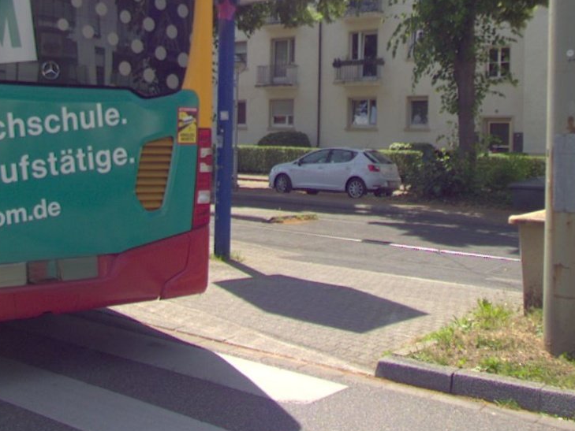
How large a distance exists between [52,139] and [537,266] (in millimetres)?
7605

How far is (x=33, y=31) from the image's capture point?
441 centimetres

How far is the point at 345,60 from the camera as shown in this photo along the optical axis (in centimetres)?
3455

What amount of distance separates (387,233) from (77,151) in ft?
30.7

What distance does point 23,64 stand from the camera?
14.4ft

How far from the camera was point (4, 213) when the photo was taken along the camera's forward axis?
14.4 feet

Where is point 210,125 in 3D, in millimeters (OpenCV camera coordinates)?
(-530, -593, 5311)

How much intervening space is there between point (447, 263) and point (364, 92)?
24839 millimetres

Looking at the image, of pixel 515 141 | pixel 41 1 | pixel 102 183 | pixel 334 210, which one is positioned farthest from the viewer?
pixel 515 141

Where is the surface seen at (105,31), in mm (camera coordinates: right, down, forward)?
(-1110, -1081, 4644)

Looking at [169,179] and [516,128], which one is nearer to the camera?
[169,179]

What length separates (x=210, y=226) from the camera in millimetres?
5365

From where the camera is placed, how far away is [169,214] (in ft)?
16.8

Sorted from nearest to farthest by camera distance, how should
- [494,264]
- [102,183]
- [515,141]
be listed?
1. [102,183]
2. [494,264]
3. [515,141]

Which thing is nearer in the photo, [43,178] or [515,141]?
[43,178]

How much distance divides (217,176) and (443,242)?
7783mm

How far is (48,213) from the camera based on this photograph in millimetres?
4563

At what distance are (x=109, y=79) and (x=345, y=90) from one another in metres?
31.1

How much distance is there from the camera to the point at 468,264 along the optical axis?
1067 cm

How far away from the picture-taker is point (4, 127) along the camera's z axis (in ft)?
14.3

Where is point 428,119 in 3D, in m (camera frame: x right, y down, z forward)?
(5.81, -3.91, 32.88)

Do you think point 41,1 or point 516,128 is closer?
point 41,1

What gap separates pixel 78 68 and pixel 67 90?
0.15 metres
